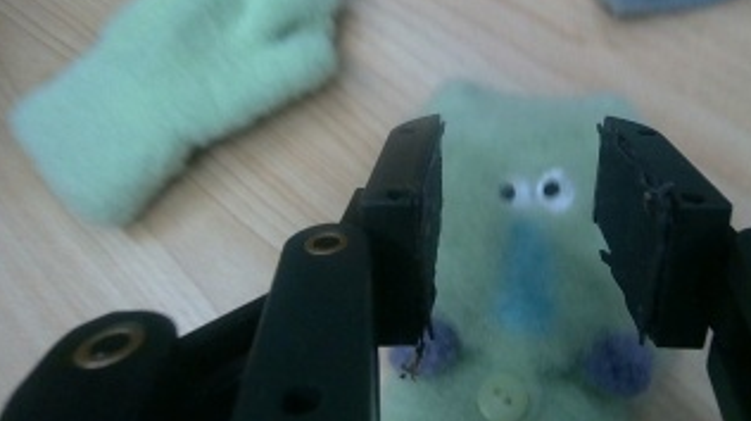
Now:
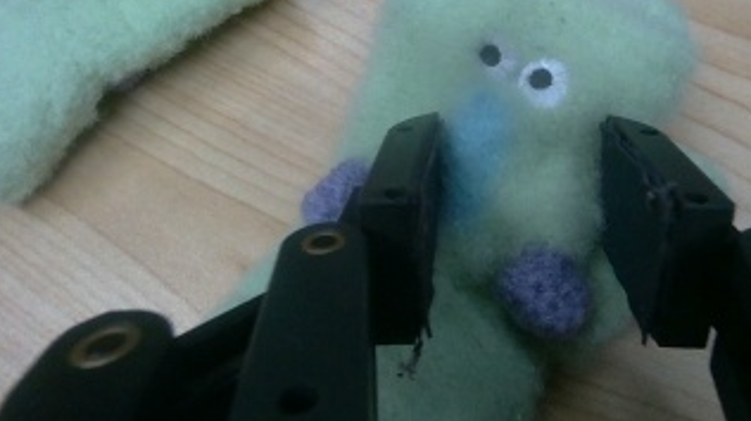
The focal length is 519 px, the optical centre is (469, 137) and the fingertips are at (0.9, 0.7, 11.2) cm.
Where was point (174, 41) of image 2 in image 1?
[245, 117]
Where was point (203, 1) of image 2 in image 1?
[270, 87]
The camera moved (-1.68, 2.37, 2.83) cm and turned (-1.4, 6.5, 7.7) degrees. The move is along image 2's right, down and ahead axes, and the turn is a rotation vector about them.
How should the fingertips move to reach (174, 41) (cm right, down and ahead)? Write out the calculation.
Match in image 1: (245, 117)
Lens distortion: small
Without the rotation = (245, 117) rotated by (1.4, -6.5, -7.7) degrees = (170, 139)
Disparity in y = 139 − 41 = 98 px
Pixels from centre = 139 − 137 = 2 px
Depth = (focal length × move down − pixels from centre × move ahead) ÷ disparity = (519 × 2.37 − 2 × 2.83) ÷ 98 = (1230.03 − 5.66) ÷ 98 = 1224.37 ÷ 98 = 12.5 cm
Right of the camera = (x − centre x) × depth ÷ focal length = (174 − 469) × 12.5 ÷ 519 = -7.1 cm
Down from the camera = (y − centre y) × depth ÷ focal length = (41 − 137) × 12.5 ÷ 519 = -2.3 cm
Offset = (right, down, depth) − fingertips = (-7.1, -2.3, 12.5) − (0.9, 0.7, 11.2) = (-8.0, -3.0, 1.3) cm
Is that point where the fingertips would close? no
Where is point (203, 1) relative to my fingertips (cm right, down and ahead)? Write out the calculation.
Match in image 1: (270, 87)
Lens distortion: small
Without the rotation = (270, 87) rotated by (1.4, -6.5, -7.7) degrees = (193, 104)
Disparity in y = 104 − 1 = 103 px
Pixels from centre = 104 − 137 = -33 px
Depth = (focal length × move down − pixels from centre × move ahead) ÷ disparity = (519 × 2.37 − (-33) × 2.83) ÷ 103 = (1230.03 − (-93.39)) ÷ 103 = 1323.42 ÷ 103 = 12.8 cm
Right of the camera = (x − centre x) × depth ÷ focal length = (203 − 469) × 12.8 ÷ 519 = -6.6 cm
Down from the camera = (y − centre y) × depth ÷ focal length = (1 − 137) × 12.8 ÷ 519 = -3.4 cm
Offset = (right, down, depth) − fingertips = (-6.6, -3.4, 12.8) − (0.9, 0.7, 11.2) = (-7.5, -4.1, 1.6) cm
Is that point where the fingertips would close? no
